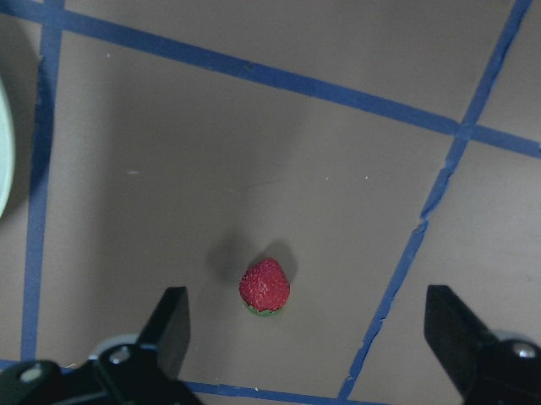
In the wrist camera image, the vertical offset of the plate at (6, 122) from the gripper's pointing line is 6.9 cm up.
The camera is separated from the plate by 19.2 cm.
In this image, the depth of the strawberry is roughly 24.9 cm.
To bring the tool in line with the strawberry, nudge it left.
